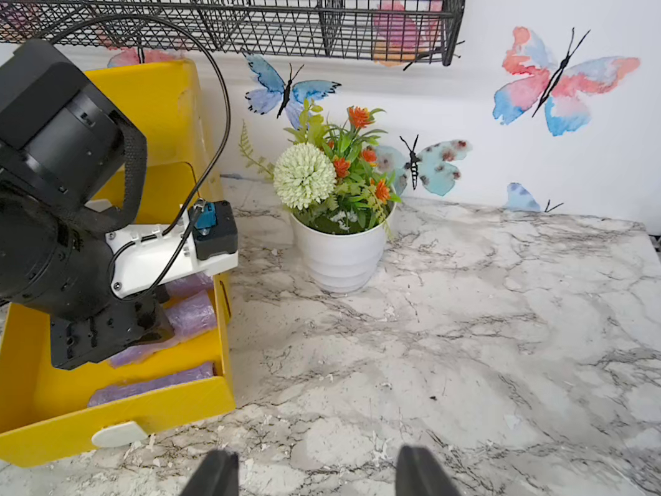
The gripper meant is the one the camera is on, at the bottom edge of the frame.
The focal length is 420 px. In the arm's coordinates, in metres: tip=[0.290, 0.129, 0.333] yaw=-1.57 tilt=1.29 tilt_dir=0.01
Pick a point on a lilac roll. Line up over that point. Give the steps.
Lilac roll: pixel (97, 400)
Where the gripper would land: below the image
Error right in the image ≈ -0.182 m
Error up in the image ≈ 0.133 m
Image right, in the arm's axes = (cos(yaw), sin(yaw)) = (cos(-1.57), sin(-1.57)) = (0.001, -1.000)
Image up, in the arm's axes = (-sin(yaw), cos(yaw)) = (1.000, 0.001)
Move = error right × image right + error up × image up = -0.182 × (0.001, -1.000) + 0.133 × (1.000, 0.001) = (0.133, 0.182) m
Target = tip + move = (0.290, 0.129) + (0.133, 0.182) = (0.423, 0.311) m
Length of the move = √(0.133² + 0.182²) = 0.225 m
Lined up before moving (within 0.02 m)? 0.225 ≥ 0.02, so no
